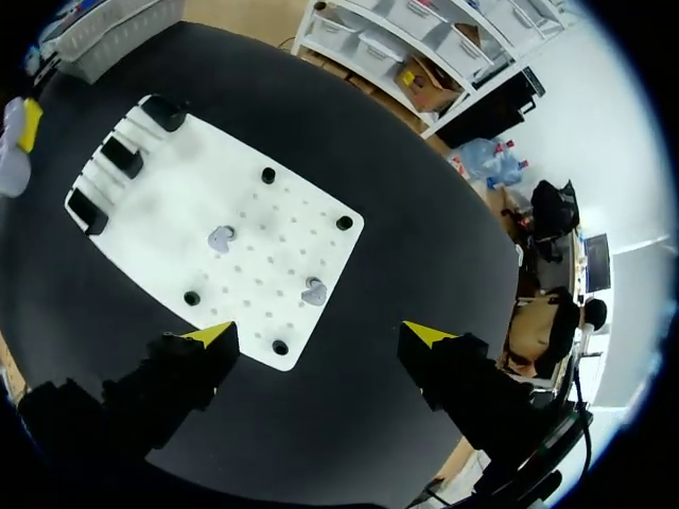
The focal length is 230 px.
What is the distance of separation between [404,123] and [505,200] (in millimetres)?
2219

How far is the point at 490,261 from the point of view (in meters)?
0.30

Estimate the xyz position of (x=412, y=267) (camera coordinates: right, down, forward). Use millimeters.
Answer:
(94, 23, 234)

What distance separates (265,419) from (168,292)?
14.3 centimetres

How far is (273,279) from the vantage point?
0.18m

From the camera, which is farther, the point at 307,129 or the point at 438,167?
the point at 438,167

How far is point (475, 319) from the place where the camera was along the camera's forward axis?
266 mm

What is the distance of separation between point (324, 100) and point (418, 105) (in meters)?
1.36

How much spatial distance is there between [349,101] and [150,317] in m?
0.33

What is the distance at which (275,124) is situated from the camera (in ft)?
0.68

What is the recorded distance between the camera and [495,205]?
62.74 inches

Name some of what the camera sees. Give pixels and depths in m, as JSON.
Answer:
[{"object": "white board", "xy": [160, 200], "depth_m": 0.153}]

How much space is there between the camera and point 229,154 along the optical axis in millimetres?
180

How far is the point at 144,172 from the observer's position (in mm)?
149

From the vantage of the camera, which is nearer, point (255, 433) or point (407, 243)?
point (255, 433)

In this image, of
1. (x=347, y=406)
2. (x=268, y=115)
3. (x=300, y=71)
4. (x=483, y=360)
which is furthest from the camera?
(x=300, y=71)

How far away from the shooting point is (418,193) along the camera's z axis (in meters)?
0.26

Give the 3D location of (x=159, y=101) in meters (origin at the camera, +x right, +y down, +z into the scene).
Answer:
(-0.161, -0.141, 0.135)
